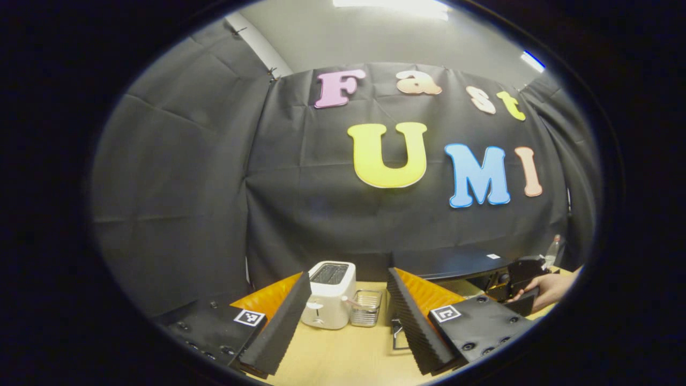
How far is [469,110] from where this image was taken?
0.626 m

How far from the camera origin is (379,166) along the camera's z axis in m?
0.668

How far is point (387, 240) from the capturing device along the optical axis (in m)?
0.641

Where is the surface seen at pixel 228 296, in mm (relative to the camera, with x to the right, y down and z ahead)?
(-477, 467, 470)

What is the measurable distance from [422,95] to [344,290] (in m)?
1.019

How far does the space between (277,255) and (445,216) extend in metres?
0.761

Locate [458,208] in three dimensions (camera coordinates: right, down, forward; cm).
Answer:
(47.8, 5.2, 59.6)

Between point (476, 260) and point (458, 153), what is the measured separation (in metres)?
0.524

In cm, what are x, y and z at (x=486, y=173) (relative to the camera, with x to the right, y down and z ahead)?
(66.4, -12.5, 57.9)

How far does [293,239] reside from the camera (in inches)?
28.30

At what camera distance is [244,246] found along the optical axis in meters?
0.642

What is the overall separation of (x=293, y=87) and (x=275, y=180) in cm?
72.1

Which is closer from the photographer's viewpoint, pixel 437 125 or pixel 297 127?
pixel 437 125

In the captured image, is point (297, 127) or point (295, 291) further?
point (297, 127)

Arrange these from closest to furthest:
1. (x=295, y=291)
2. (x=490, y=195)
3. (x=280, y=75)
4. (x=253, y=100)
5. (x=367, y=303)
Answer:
1. (x=295, y=291)
2. (x=367, y=303)
3. (x=490, y=195)
4. (x=253, y=100)
5. (x=280, y=75)

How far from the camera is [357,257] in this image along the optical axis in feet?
2.162

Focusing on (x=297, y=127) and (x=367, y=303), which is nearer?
(x=367, y=303)

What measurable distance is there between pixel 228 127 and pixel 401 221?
89.1 centimetres

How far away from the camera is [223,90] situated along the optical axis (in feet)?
1.692

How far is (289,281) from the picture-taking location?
12.2cm

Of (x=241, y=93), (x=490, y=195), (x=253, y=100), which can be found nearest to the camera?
(x=490, y=195)

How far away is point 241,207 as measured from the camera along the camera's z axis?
669mm

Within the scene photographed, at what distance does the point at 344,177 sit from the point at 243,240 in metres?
0.547
